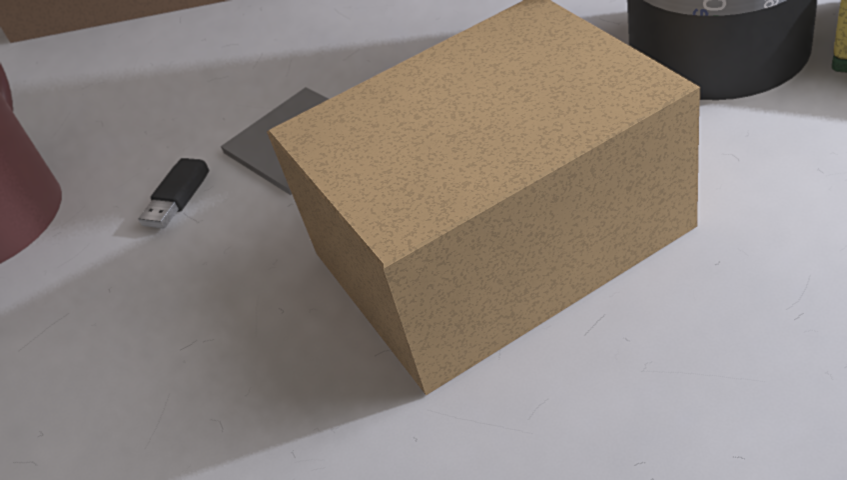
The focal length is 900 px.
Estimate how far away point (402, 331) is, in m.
0.273
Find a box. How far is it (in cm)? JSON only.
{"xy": [493, 181], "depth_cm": 26.5}
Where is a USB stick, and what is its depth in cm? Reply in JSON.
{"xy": [174, 192], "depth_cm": 38.4}
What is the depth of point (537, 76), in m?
0.298
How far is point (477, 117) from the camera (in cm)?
28.9
